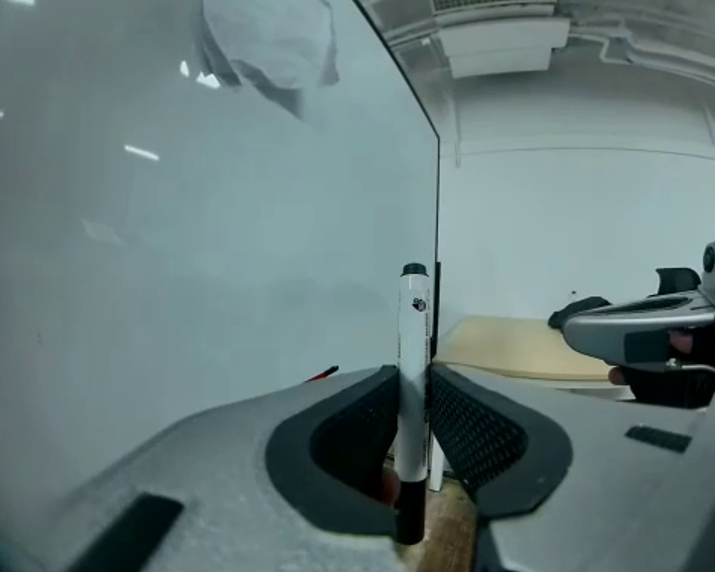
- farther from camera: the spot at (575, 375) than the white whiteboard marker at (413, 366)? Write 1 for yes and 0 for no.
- 1
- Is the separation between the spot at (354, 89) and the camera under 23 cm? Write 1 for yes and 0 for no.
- 0
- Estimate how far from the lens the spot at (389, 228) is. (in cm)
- about 54.0 cm
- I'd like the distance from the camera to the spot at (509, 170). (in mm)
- about 1427 mm
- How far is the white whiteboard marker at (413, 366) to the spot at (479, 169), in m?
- about 2.033 m
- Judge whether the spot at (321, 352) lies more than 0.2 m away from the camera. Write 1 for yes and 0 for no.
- 1
